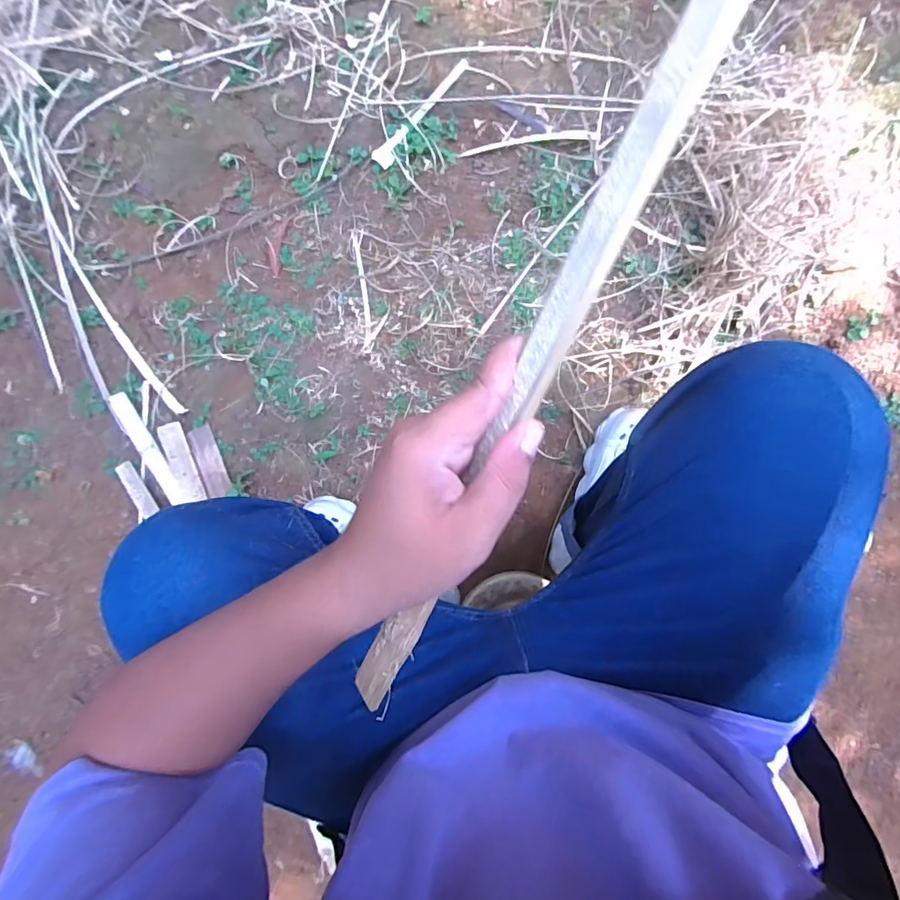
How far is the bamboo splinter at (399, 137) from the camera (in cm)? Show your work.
Edge pixels: (469, 64), (375, 163)
Real size ≈ 21.3 cm
Size in the image = sqrt((469 - 375)^2 + (163 - 64)^2) = 137 px
Focal length ≈ 480 px
Distance = focal length * real size / size in the image = 480 * 21.3 / 137 = 74.6 cm
